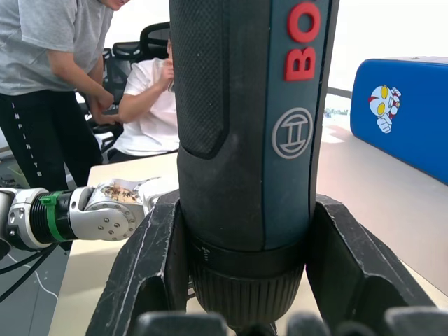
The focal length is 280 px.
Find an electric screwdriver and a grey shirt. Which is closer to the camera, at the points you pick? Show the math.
Electric screwdriver: at (253, 59), depth ~ 5.4 cm
Grey shirt: at (35, 26), depth ~ 87.0 cm
Compare the depths: 5.4 < 87.0
Closer: electric screwdriver
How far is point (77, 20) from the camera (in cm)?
93.9
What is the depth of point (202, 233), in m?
0.07
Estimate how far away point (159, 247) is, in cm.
6.0
